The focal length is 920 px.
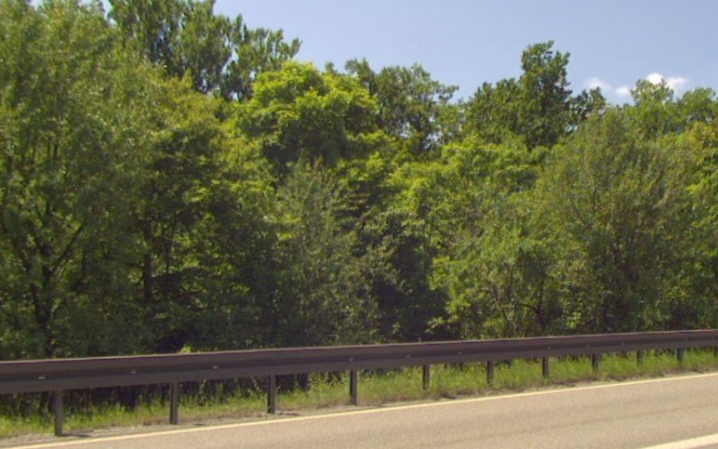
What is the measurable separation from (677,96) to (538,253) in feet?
117

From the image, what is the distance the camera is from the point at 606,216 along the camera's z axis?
84.0 ft

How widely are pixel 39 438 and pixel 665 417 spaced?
22.3 feet

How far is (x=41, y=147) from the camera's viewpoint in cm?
1530

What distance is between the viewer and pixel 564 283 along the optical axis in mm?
27167

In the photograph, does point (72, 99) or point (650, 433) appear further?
point (72, 99)

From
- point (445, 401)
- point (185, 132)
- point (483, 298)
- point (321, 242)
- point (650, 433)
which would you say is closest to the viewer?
point (650, 433)

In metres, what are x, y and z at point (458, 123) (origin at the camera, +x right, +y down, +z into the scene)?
(5.25, -5.05, 48.66)

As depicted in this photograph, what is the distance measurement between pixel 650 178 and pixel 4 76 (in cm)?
1580

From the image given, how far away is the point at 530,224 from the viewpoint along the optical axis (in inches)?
1098

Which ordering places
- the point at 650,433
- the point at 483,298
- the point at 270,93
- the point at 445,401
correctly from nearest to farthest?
the point at 650,433 → the point at 445,401 → the point at 483,298 → the point at 270,93

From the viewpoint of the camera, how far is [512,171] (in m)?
38.6

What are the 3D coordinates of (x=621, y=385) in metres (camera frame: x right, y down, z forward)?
(4.03, 2.36, 13.91)

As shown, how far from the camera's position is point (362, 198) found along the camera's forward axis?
2472 cm

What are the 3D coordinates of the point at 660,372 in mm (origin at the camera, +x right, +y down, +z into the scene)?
(5361, 2518, 16084)

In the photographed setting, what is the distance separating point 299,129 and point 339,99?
1443 mm

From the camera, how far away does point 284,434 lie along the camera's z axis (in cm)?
907

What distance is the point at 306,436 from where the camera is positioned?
9017 mm

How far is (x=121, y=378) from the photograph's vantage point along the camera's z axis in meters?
9.73

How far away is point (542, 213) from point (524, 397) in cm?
1565

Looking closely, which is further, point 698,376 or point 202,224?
point 202,224

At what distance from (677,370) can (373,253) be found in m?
9.89

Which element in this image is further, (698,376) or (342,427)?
(698,376)
